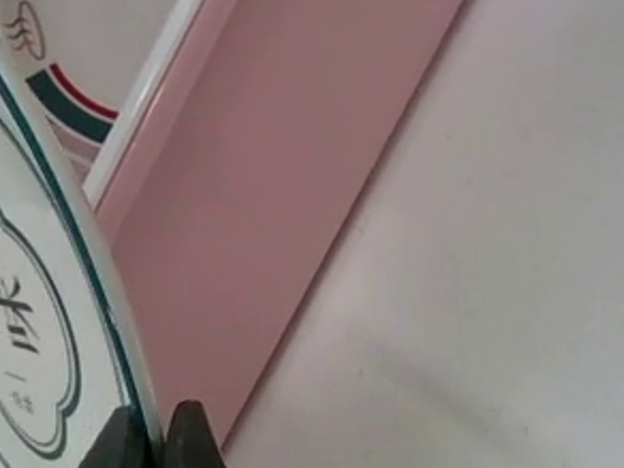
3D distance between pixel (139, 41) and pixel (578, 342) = 321 millimeters
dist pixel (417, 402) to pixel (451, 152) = 126 millimeters
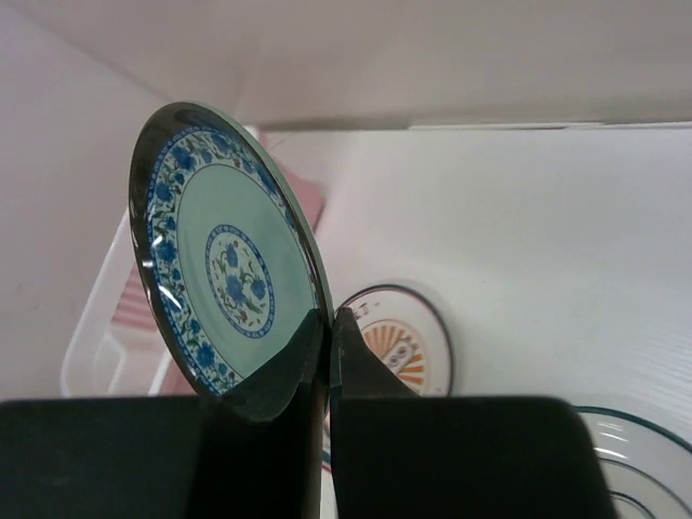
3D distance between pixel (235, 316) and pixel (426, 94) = 363 millimeters
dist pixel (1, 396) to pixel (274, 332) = 858 millimeters
